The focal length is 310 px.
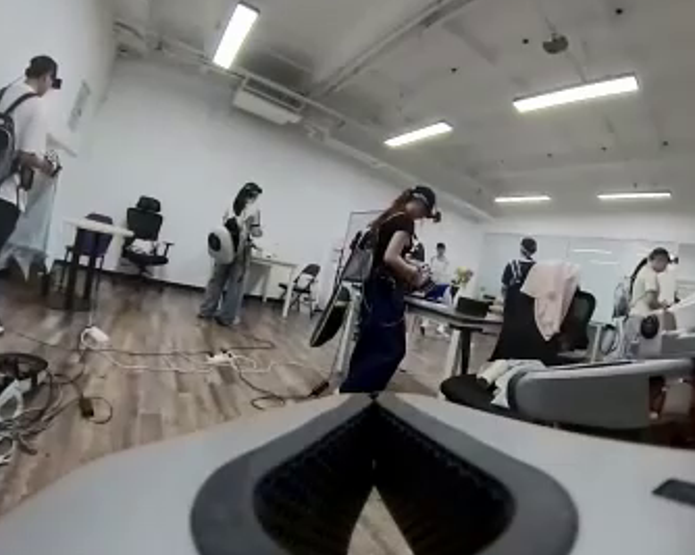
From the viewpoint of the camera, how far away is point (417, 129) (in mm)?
4045

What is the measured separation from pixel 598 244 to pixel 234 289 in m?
6.065

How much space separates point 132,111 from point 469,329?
5175 mm

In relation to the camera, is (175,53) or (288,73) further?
(288,73)

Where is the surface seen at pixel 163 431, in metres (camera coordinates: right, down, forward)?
(-0.873, 0.749, 1.354)

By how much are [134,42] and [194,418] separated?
4795 millimetres

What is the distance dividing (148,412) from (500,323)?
2.062 m

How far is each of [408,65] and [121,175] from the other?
440.1 cm

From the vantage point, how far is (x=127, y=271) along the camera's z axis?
4.176 m

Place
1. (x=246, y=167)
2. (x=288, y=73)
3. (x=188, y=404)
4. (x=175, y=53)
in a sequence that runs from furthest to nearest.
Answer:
(x=246, y=167) > (x=288, y=73) > (x=175, y=53) > (x=188, y=404)

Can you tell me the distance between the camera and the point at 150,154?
4.075 meters

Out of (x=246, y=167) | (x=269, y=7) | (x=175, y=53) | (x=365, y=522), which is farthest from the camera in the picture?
(x=246, y=167)

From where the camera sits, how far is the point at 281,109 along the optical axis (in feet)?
14.173

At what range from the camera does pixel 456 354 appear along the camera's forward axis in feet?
5.614

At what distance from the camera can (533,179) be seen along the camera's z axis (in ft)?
18.802

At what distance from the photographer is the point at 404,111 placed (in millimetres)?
4887

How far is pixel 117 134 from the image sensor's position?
12.322 feet

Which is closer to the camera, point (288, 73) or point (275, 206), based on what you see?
point (288, 73)

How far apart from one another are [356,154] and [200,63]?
9.779ft

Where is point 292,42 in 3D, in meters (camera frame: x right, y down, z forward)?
(-0.778, -3.039, 3.403)

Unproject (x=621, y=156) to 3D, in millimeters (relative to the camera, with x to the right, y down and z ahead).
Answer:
(4938, -2041, 4205)

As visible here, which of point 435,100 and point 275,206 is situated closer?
point 435,100

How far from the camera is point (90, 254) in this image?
9.062 ft
